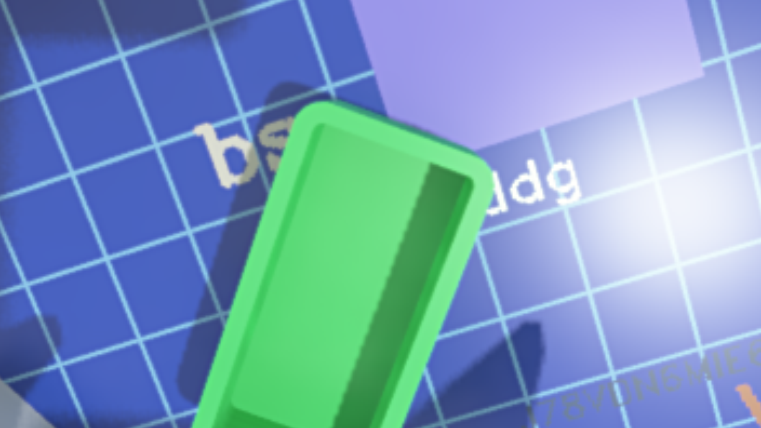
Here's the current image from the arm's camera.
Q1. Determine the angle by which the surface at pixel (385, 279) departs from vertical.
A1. 90°

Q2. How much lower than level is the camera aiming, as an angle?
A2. 80°

